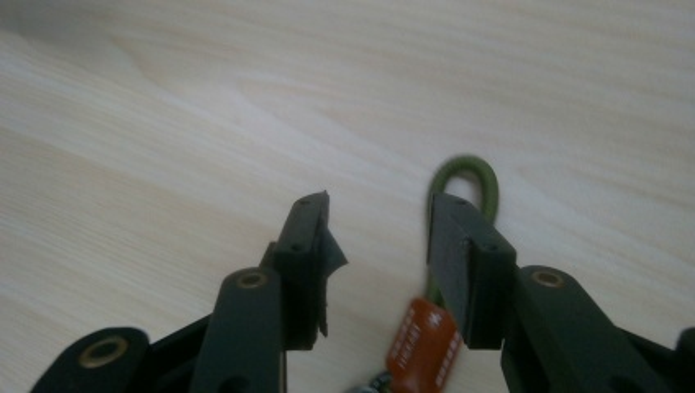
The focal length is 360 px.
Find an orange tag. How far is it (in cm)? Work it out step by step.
Position in the image: (422, 344)
Edges: (393, 339), (450, 364)
Span in the image = √((450 - 393)² + (364 - 339)²) = 62 px
Actual span ≈ 2.5 cm
Distance = focal length × actual span / span in the image = 360 × 2.5 / 62 = 14.5 cm
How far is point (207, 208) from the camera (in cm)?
18.0
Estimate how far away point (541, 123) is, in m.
0.166
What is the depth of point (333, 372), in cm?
15.8
